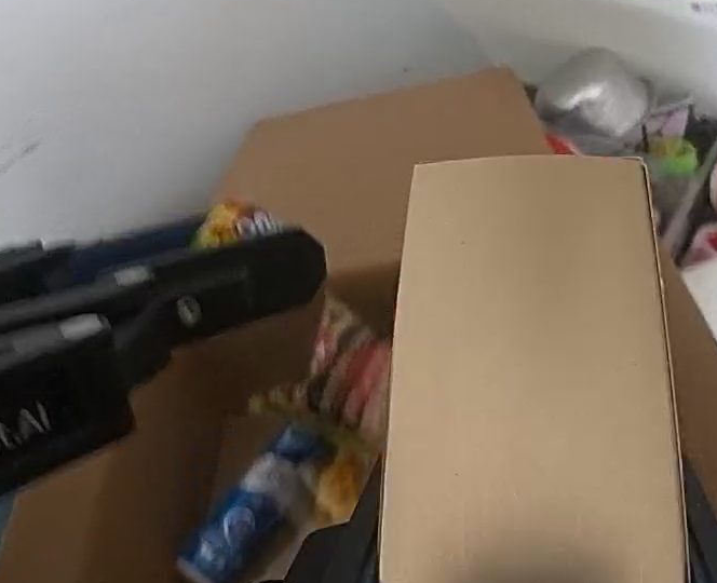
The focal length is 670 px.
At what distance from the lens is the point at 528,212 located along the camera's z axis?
112 mm

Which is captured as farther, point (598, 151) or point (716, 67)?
point (598, 151)

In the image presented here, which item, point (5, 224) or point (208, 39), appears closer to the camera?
point (5, 224)

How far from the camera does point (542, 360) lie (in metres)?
0.10

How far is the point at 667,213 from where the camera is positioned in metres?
0.40

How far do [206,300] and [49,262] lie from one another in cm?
6.4

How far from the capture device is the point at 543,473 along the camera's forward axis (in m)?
0.09

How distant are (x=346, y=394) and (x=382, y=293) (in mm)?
76

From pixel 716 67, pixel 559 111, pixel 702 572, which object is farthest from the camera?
pixel 559 111

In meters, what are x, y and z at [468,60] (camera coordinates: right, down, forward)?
(0.126, -0.285, 0.783)

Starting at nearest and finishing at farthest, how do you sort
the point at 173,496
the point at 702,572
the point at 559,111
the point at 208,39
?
1. the point at 702,572
2. the point at 173,496
3. the point at 559,111
4. the point at 208,39

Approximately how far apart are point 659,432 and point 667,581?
0.073ft

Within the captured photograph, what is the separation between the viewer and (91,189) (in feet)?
1.58

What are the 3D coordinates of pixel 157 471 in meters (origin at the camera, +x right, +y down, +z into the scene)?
(-0.104, 0.087, 0.315)

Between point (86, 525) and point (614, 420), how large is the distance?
9.30 inches

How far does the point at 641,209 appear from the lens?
0.350ft

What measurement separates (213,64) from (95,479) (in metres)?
0.38

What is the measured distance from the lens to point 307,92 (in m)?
0.62

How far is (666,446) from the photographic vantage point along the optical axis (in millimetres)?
87

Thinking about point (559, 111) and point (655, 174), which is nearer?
point (655, 174)

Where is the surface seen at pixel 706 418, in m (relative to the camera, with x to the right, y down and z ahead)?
(0.114, 0.043, 0.196)

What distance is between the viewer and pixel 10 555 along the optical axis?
0.719ft

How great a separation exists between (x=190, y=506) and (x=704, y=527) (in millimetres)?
304
